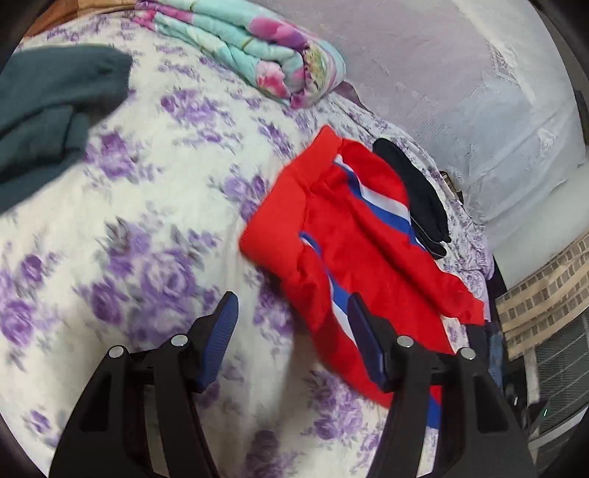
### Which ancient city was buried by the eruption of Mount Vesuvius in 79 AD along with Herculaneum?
Pompeii

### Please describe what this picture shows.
A black two-fingered gripper is positioned over a bed with a white and purple floral cover, on which lie a red garment with blue and white stripes and several other pieces of fabric.

### Which one is more distant from the lens: the purple-flowered bedspread at (147, 228) or the small black garment at (416, 188)? Answer in a sentence.
I'd go with the small black garment.

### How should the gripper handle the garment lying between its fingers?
Pinch a raised fold and lift gently

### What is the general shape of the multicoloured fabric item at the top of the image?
A rounded, rolled bundle

